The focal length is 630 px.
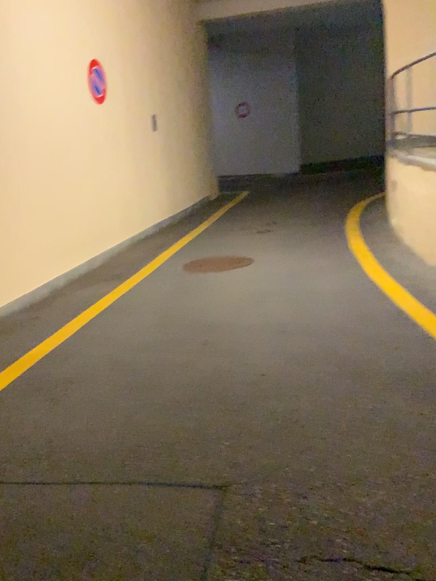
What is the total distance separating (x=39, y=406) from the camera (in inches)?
134

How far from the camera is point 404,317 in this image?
4.24 metres

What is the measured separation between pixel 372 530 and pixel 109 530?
0.94 metres

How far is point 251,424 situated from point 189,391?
0.54 metres

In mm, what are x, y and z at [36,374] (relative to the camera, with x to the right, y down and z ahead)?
(-1125, 519, 3849)

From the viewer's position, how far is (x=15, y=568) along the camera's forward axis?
2.17 metres

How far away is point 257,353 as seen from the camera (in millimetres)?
3900

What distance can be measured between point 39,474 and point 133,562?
2.51 feet

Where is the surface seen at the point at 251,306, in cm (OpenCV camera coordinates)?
(26, 12, 483)

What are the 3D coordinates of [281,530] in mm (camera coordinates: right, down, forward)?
(222, 848, 2241)

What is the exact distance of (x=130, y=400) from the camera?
339 cm

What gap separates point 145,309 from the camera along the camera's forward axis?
496 centimetres

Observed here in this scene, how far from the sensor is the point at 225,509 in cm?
238

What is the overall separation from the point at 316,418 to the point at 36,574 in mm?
1444

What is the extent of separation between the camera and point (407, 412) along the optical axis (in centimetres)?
300

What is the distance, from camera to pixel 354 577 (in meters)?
2.01
